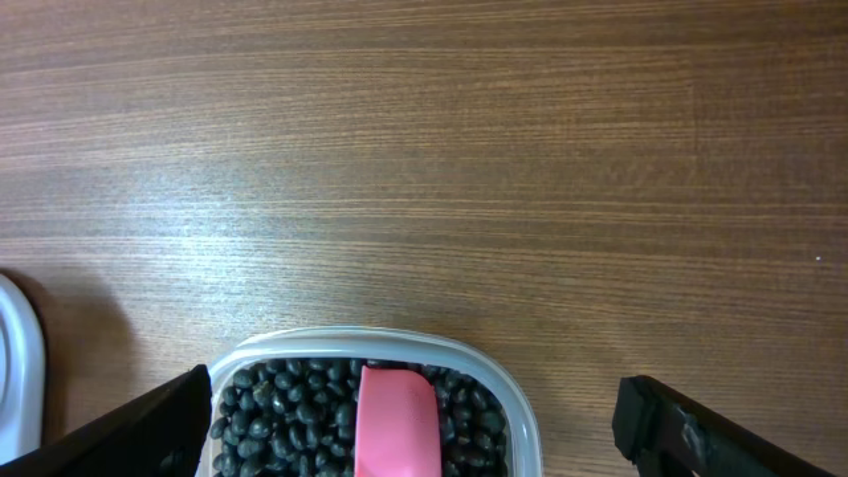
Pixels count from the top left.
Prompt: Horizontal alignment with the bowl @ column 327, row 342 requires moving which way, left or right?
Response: left

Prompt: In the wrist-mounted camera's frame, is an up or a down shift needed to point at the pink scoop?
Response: down

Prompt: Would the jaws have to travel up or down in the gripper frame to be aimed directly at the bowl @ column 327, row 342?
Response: down

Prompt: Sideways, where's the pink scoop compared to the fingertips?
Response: 0.8 cm left

